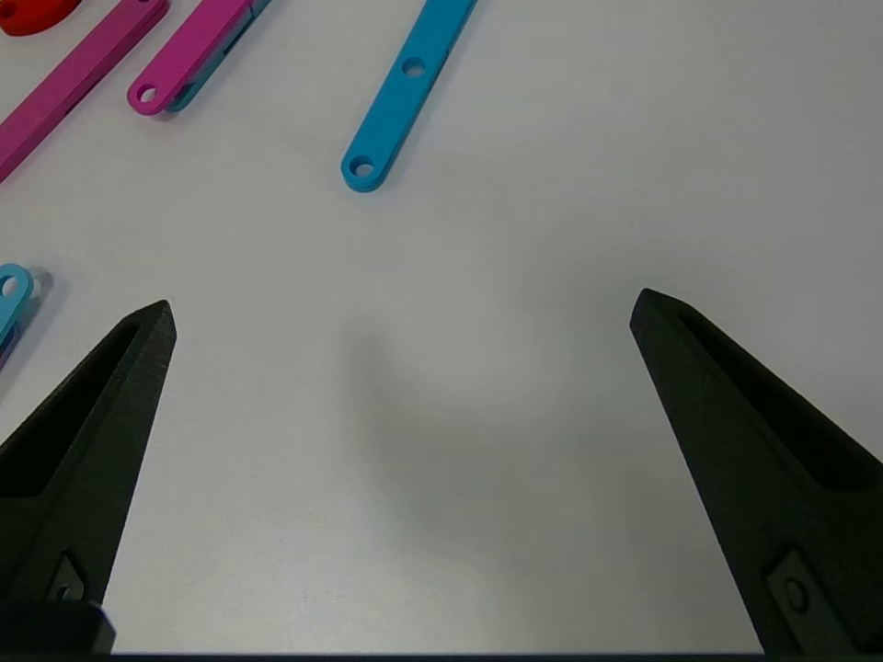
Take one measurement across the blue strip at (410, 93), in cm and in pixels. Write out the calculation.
True size ≈ 1.9 cm
Edge pixels: (385, 80), (425, 101)
Size in pixels = sqrt((425 - 385)^2 + (101 - 80)^2) = 45 px
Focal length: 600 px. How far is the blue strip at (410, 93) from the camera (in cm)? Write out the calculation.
Depth = focal length * true size / size in pixels = 600 * 1.9 / 45 = 25.3 cm
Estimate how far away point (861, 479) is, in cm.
7.7
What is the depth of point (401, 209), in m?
0.24
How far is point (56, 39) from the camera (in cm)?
29.7
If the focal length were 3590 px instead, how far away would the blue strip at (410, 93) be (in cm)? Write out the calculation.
Depth = focal length * true size / size in pixels = 3590 * 1.9 / 45 = 151.6 cm
